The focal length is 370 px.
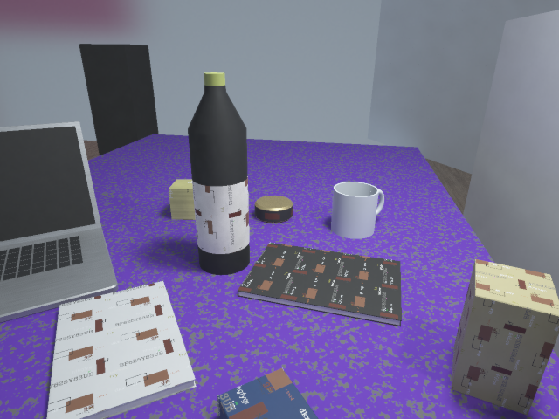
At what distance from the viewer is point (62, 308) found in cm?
51.2

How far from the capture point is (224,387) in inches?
16.10

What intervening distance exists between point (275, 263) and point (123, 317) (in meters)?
0.247

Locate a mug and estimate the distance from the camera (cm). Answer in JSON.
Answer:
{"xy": [355, 209], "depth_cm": 71.3}

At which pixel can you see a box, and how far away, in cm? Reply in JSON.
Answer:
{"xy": [505, 335], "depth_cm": 36.1}

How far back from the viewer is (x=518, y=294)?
0.361 meters

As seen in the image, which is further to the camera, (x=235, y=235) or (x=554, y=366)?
(x=235, y=235)

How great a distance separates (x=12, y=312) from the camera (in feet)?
1.655

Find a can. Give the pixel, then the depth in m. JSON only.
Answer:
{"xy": [273, 209], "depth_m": 0.786}

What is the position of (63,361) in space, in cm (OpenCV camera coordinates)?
(-24.7, 17.4, 42.4)

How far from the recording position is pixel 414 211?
86.6 cm

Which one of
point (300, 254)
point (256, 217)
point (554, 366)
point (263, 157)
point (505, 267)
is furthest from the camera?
point (263, 157)

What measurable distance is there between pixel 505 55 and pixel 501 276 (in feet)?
3.800

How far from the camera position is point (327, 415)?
14.87 inches

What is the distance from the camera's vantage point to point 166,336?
46.3cm

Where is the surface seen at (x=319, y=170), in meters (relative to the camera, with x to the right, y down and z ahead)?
(0.124, -0.121, 1.159)

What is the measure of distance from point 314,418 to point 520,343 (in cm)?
21.0

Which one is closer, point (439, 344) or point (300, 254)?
point (439, 344)

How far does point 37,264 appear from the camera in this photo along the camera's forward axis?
2.012 feet

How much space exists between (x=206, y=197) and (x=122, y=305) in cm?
19.2

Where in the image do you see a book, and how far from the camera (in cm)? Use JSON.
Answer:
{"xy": [117, 354], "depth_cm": 43.5}
